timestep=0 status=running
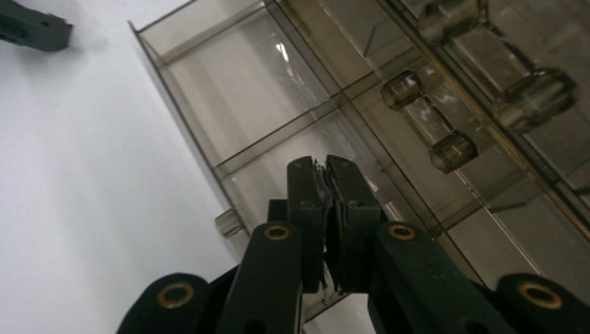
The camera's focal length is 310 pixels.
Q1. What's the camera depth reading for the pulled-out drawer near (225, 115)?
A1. 6.3 in

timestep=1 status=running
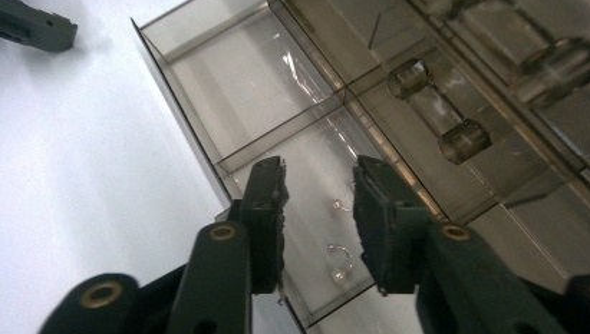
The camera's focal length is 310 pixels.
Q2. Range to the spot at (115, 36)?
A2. 6.8 in

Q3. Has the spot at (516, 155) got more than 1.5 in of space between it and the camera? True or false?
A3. true

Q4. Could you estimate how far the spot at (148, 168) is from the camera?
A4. 5.9 in

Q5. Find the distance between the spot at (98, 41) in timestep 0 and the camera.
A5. 6.8 in

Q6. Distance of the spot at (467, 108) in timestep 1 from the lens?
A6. 3.5 in

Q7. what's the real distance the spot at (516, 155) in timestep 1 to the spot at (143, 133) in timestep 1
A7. 6.1 in

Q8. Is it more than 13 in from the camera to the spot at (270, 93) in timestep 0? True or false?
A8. false

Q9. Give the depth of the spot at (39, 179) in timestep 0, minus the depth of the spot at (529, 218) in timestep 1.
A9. 2.3 in

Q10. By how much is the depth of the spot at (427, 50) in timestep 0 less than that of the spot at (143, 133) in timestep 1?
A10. 2.5 in

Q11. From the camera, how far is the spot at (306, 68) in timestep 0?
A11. 6.5 in

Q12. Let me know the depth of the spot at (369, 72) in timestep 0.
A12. 6.4 in

